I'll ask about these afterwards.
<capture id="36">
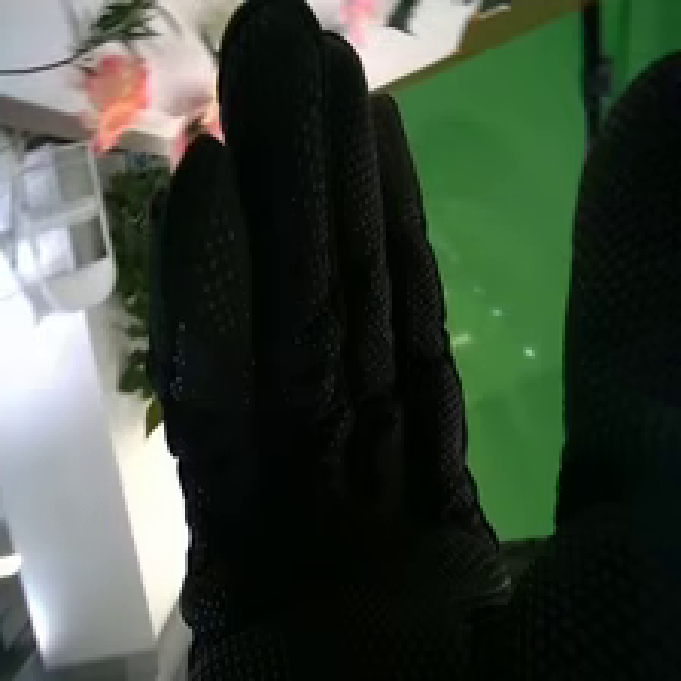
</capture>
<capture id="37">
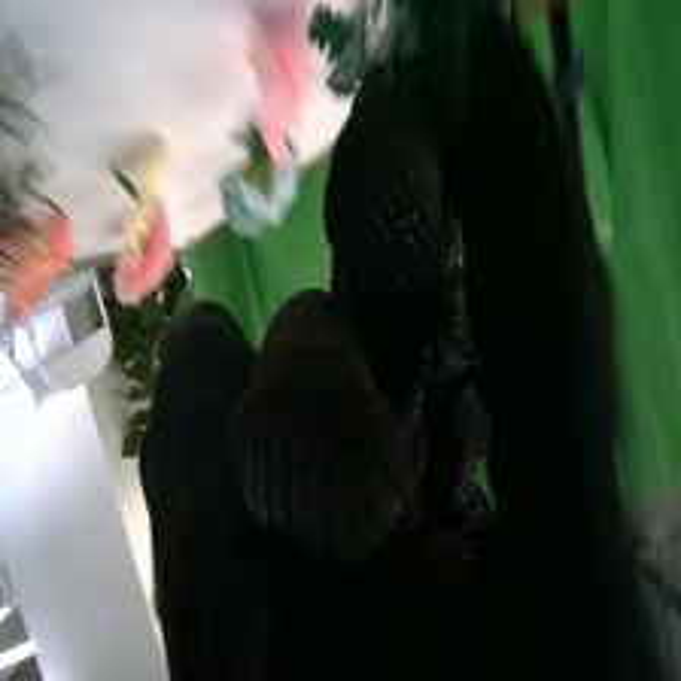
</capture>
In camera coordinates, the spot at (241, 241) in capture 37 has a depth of one hundred fifty centimetres.
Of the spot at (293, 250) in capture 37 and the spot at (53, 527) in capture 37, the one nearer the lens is the spot at (293, 250) in capture 37.
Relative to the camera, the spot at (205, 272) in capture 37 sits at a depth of one hundred forty-eight centimetres.
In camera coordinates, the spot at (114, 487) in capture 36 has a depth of two hundred sixty-one centimetres.
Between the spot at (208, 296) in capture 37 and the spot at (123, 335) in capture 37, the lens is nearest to the spot at (208, 296) in capture 37.
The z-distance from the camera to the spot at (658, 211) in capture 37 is one hundred seventeen centimetres.
